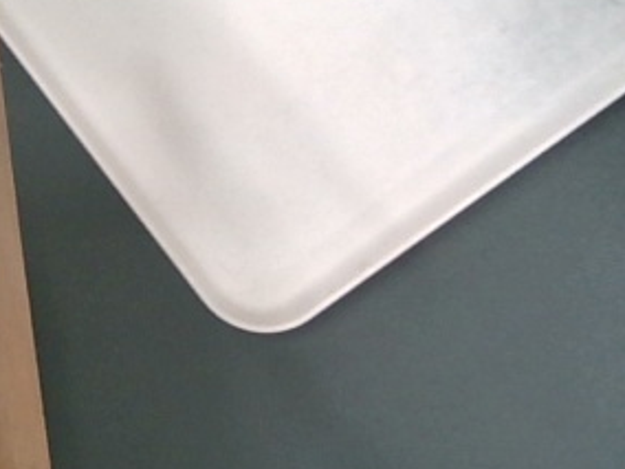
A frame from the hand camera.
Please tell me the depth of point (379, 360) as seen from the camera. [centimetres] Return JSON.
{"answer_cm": 39.4}

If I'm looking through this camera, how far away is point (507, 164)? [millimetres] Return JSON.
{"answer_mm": 370}

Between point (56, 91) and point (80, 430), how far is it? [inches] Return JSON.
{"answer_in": 6.6}

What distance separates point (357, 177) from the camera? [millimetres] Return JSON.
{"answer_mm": 380}

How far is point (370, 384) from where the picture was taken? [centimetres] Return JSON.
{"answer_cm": 39.7}

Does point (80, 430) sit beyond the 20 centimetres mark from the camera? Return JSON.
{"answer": true}

